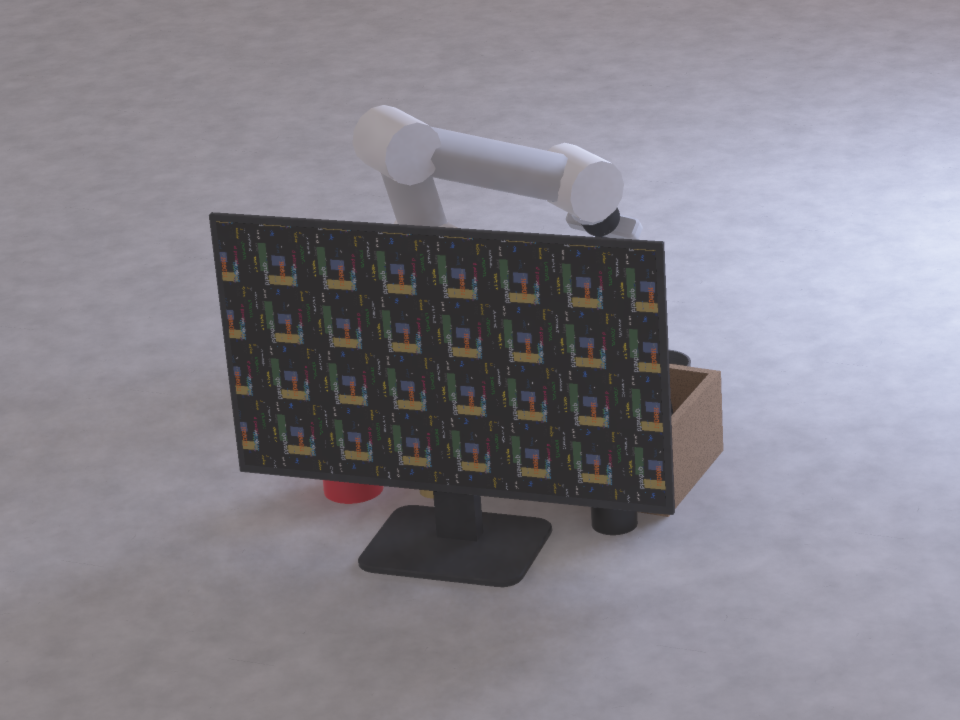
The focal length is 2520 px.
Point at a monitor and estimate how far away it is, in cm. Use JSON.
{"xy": [449, 376], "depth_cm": 312.6}
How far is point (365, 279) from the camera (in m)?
3.11
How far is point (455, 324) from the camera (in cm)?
309.2
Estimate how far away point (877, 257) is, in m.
4.00
